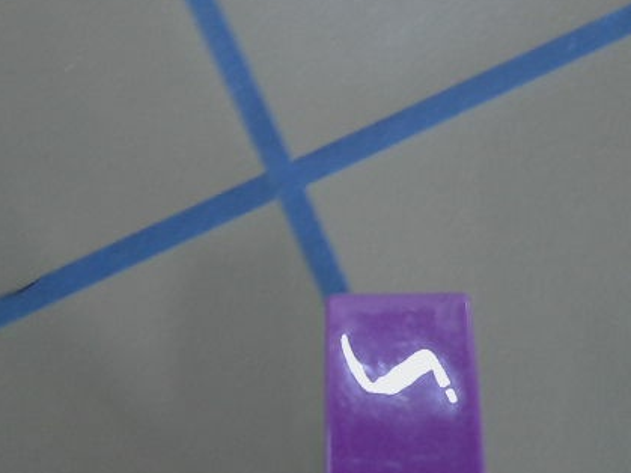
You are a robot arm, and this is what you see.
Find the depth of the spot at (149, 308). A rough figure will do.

The camera is 24 cm from the spot at (149, 308).

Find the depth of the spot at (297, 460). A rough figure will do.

The camera is 22 cm from the spot at (297, 460).

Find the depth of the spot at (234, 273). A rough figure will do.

The camera is 24 cm from the spot at (234, 273).

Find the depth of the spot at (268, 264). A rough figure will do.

The camera is 23 cm from the spot at (268, 264).

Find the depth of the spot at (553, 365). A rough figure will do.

The camera is 22 cm from the spot at (553, 365).

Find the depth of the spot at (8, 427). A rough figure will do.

The camera is 23 cm from the spot at (8, 427).

